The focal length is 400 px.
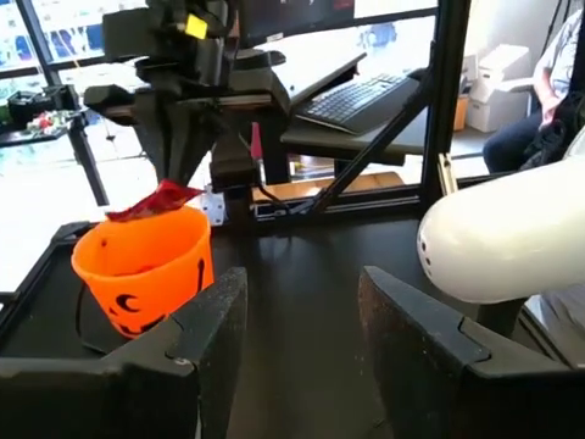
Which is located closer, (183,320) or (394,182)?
(183,320)

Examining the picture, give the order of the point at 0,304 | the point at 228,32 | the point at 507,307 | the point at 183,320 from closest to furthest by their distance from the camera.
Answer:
1. the point at 183,320
2. the point at 507,307
3. the point at 228,32
4. the point at 0,304

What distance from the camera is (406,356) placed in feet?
0.273

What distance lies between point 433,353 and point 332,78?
3.788 ft

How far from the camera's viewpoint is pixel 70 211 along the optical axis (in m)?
2.677

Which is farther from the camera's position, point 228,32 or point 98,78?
point 98,78

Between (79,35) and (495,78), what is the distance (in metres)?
3.203

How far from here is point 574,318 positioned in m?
0.480

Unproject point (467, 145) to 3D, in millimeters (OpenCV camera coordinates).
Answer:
(1295, -549, 3048)

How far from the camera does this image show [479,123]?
324.3cm

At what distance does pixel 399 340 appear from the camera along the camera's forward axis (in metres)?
0.087

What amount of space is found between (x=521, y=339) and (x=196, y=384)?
20.81 inches

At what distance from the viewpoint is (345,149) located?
911mm

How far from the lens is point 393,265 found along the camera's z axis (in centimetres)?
62.6

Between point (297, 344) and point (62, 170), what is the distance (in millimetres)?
3541

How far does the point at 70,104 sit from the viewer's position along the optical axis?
202.3cm

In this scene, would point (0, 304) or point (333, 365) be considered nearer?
point (333, 365)

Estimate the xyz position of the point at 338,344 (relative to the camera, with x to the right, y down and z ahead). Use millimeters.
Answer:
(57, 158, 502)

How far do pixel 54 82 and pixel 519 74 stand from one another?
12.021 ft

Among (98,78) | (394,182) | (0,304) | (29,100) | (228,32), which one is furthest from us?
(98,78)

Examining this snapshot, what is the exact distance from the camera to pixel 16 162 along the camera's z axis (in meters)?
3.273

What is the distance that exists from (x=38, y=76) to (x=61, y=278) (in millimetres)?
3186

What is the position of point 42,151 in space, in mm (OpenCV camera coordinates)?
(-2195, -594, 3272)
